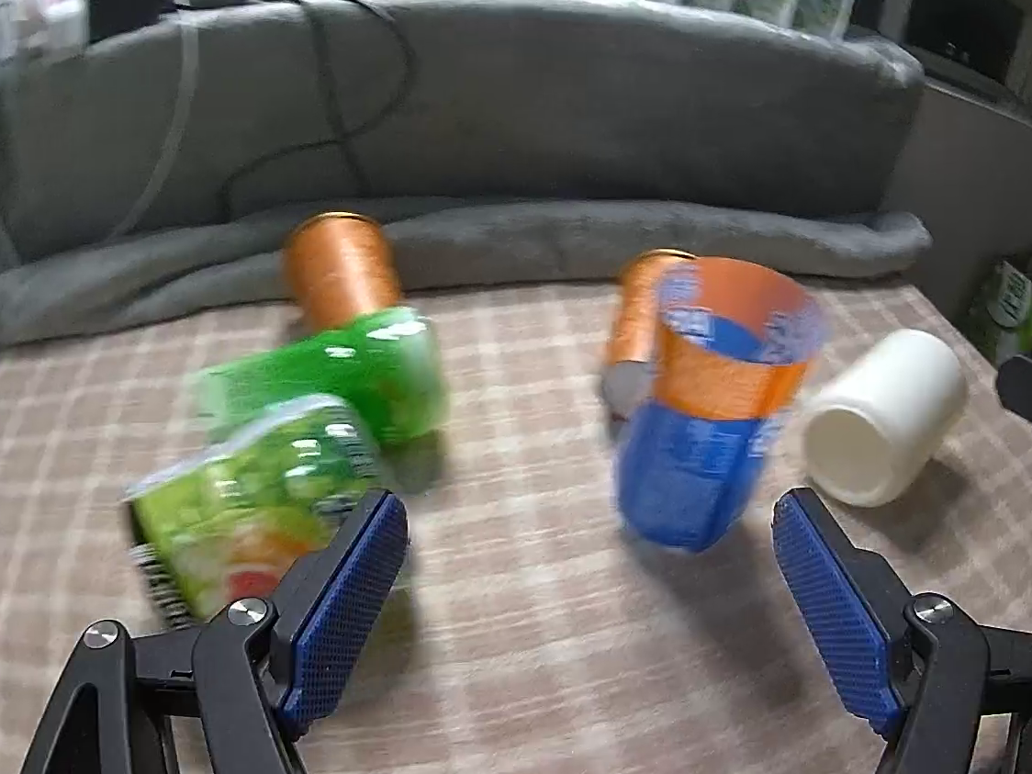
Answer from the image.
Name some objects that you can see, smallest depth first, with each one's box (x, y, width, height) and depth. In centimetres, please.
green snack box: [125, 394, 255, 231], 14.6 cm
blue and orange cup: [617, 258, 207, 294], 22.5 cm
green plastic bottle: [195, 306, 252, 140], 24.1 cm
white refill pouch: [803, 329, 165, 178], 24.4 cm
orange can: [601, 249, 95, 169], 28.7 cm
orange can: [284, 212, 119, 120], 29.3 cm

